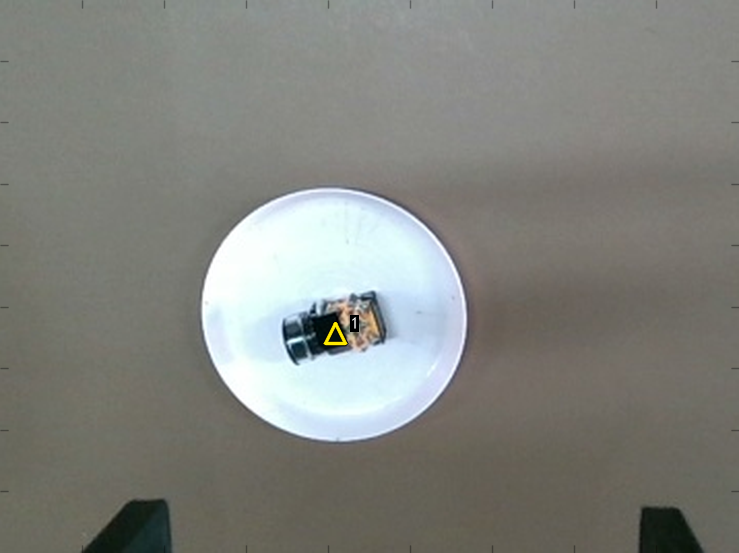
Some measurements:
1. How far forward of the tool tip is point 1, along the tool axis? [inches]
14.8 inches or so.
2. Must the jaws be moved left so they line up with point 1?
yes
